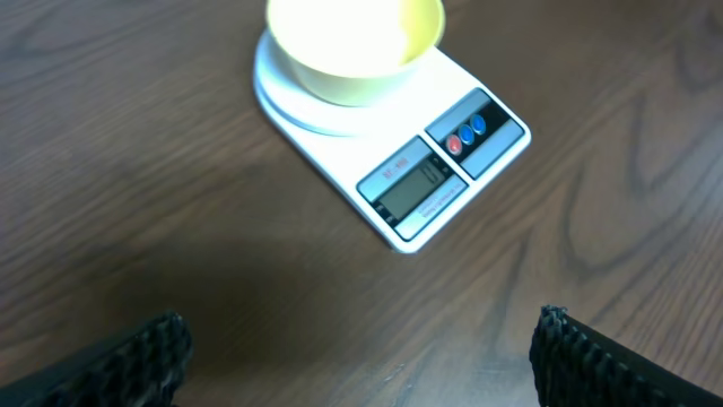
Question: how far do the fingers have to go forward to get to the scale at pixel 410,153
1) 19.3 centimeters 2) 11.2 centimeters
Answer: 1)

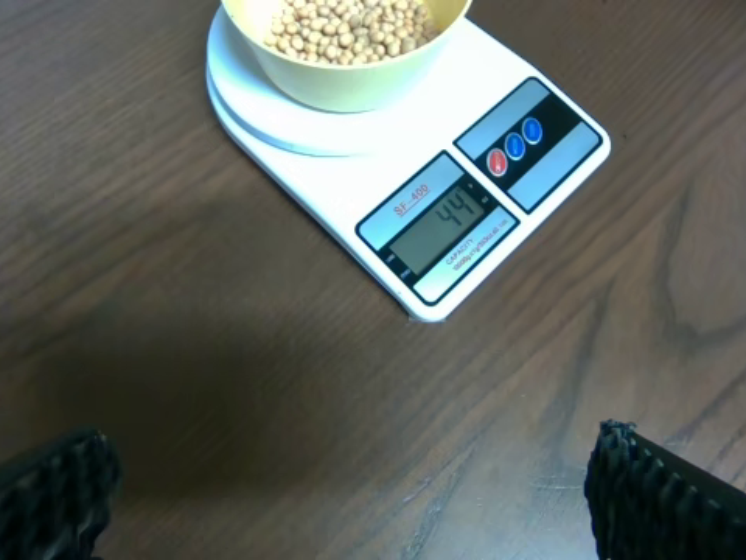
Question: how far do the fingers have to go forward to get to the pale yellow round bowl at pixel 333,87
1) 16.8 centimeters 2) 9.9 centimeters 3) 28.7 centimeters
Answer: 1)

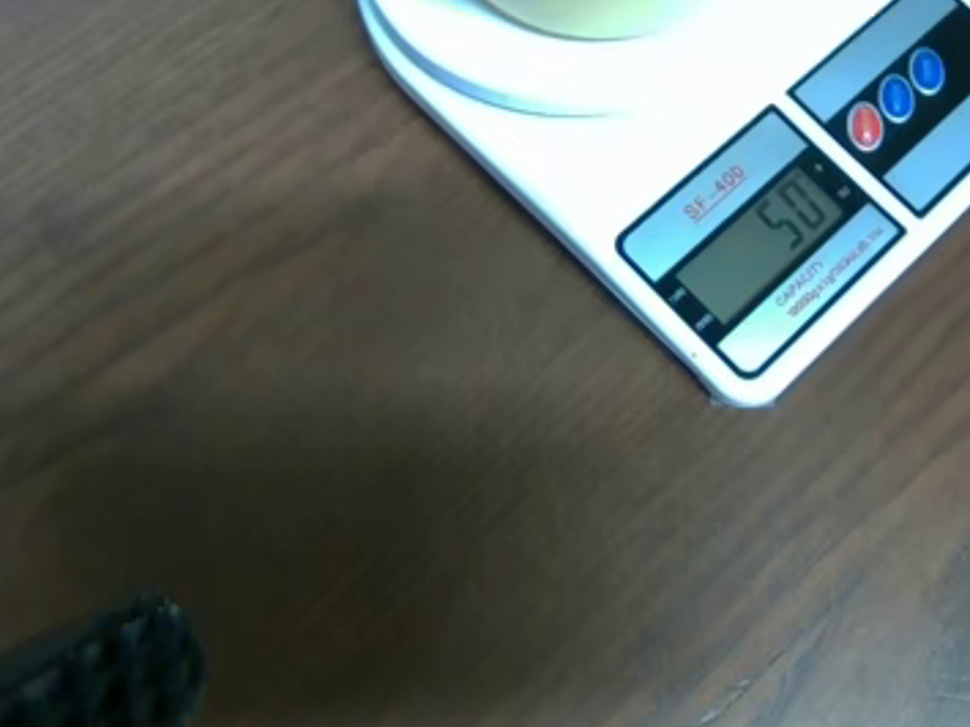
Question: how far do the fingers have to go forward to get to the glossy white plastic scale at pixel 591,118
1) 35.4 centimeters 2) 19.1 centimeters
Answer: 2)

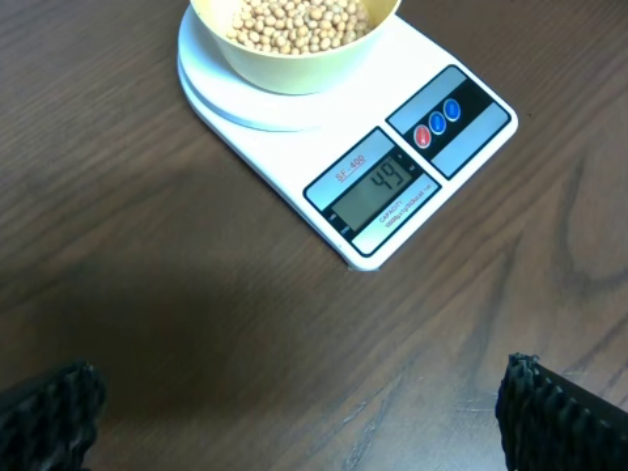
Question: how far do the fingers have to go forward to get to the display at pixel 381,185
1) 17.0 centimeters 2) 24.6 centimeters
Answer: 1)

